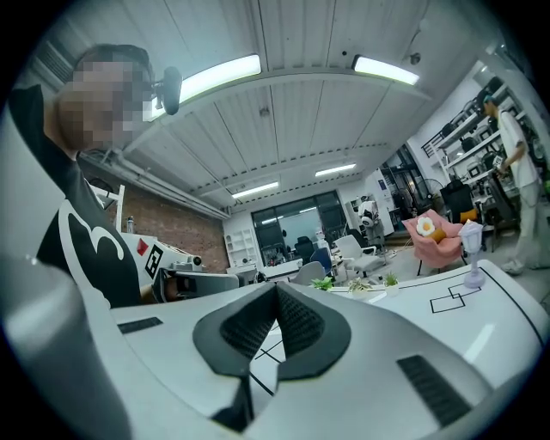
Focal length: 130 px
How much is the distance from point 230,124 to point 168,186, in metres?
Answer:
I get 1.60m.
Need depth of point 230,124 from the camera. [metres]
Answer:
Somewhere near 1.67m.
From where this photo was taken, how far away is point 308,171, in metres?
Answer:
3.72m.
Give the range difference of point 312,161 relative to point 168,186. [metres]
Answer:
Point 312,161 sits 1.01m further back.
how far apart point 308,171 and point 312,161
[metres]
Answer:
approx 0.76m
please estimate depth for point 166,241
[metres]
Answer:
Approximately 2.06m.
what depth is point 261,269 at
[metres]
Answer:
I'd say 4.27m.
